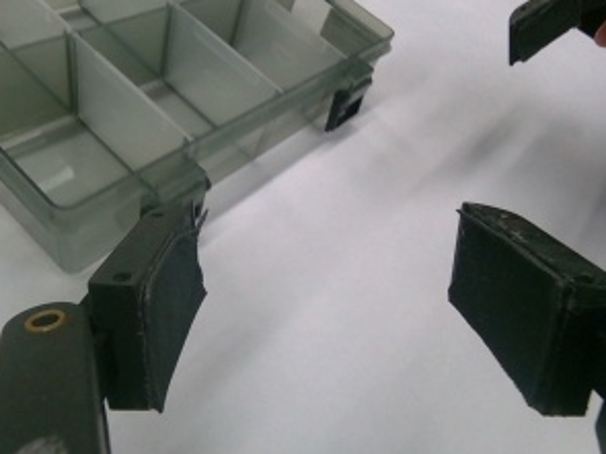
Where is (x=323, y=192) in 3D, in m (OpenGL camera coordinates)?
(0.009, 0.017, -0.213)

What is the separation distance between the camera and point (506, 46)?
1.232 feet

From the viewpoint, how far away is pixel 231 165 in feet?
0.605

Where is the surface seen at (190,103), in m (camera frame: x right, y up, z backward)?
(-0.055, 0.060, -0.213)

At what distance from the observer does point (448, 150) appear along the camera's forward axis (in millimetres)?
268

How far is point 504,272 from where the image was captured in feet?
0.237

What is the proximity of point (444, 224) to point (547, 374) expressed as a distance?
0.173 m

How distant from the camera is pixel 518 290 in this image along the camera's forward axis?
6.9 centimetres

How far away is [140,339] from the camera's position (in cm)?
6.7

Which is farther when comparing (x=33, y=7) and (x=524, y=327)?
(x=33, y=7)

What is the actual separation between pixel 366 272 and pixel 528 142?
18.2 cm

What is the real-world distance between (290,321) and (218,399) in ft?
0.130

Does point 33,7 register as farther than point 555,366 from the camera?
Yes

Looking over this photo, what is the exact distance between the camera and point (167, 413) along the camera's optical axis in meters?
0.136

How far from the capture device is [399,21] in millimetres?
337

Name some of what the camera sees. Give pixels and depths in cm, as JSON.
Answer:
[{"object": "box", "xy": [101, 95], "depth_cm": 16.3}]

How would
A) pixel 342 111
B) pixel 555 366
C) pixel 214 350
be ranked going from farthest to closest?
pixel 342 111, pixel 214 350, pixel 555 366

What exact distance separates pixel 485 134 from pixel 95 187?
0.237 meters
